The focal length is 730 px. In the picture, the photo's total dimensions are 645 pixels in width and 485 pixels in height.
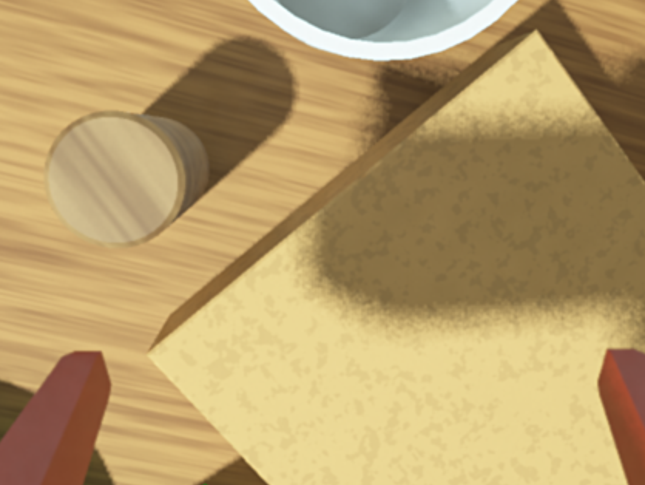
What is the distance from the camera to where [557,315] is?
0.197 metres

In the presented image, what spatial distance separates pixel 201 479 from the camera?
9.58 inches

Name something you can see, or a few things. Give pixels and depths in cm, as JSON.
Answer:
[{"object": "cylinder", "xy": [124, 176], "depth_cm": 16.4}, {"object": "box", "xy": [466, 352], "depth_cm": 19.7}]

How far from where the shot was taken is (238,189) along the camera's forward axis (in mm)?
230

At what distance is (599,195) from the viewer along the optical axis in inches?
7.60

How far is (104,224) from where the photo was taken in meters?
0.165

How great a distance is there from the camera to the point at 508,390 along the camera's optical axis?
19.9 cm

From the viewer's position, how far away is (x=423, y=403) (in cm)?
19.8

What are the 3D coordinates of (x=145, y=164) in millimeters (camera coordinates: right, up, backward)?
(-39, 17, -164)

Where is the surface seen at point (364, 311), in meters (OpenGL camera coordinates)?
(0.011, -0.018, -0.193)

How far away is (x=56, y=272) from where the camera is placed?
0.756 ft
